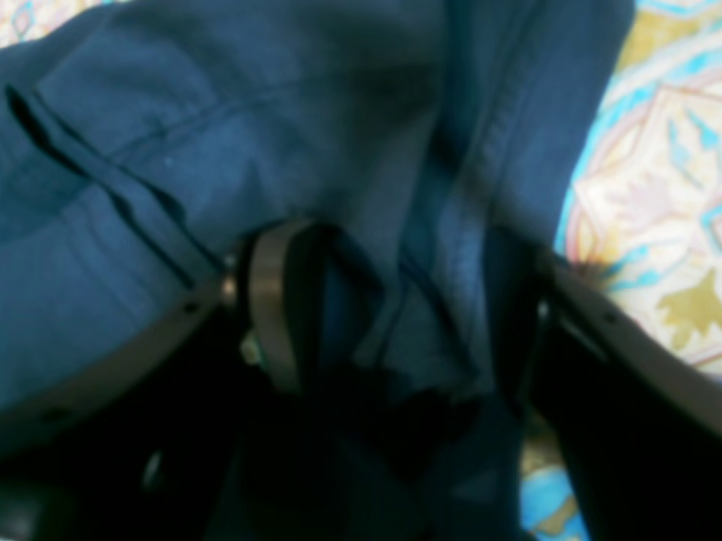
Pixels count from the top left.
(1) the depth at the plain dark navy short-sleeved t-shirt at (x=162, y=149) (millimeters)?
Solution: Estimated at 120 millimeters.
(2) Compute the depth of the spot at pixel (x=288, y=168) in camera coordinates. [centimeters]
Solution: The spot at pixel (x=288, y=168) sits about 11.2 centimeters away.
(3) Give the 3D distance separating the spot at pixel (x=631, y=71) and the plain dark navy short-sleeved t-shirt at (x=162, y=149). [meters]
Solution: 0.127 meters or so.
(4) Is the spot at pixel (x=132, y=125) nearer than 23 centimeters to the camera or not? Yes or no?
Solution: yes
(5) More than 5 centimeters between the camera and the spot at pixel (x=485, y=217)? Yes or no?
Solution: yes
